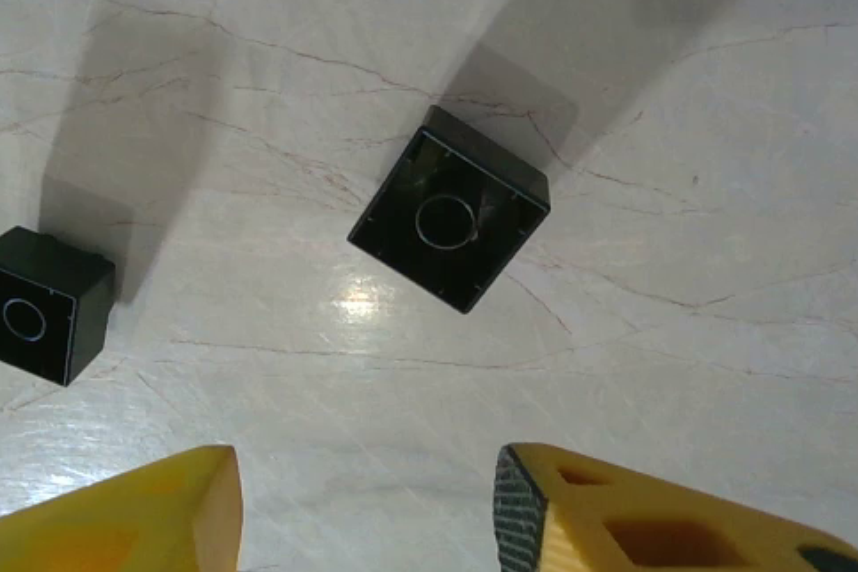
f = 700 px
- How far do I shift left or right to line up with the black lego cube @ column 450, row 215 in centimeters?
- right by 1.8 cm
- The black lego cube @ column 450, row 215 is how far from the camera in centimeters?
- 14.9 cm
